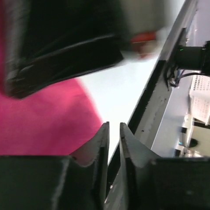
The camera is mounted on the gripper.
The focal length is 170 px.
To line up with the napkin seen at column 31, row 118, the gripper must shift left.
